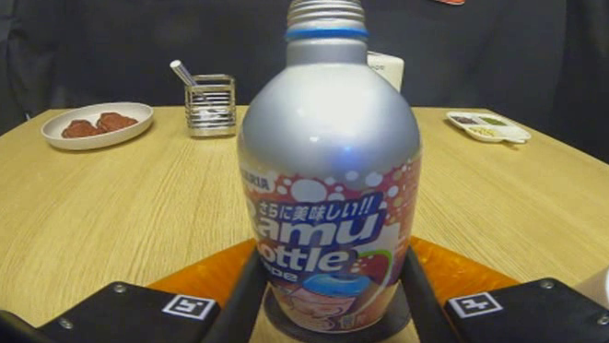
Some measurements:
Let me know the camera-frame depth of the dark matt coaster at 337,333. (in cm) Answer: It's about 13.4cm away.
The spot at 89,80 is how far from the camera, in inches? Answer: It's roughly 20.9in from the lens.
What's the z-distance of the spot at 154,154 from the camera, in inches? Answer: About 13.0in.
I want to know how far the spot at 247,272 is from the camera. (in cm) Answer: The depth is 11.5cm.
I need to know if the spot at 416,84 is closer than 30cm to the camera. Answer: No
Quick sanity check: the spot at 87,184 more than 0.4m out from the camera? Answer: No
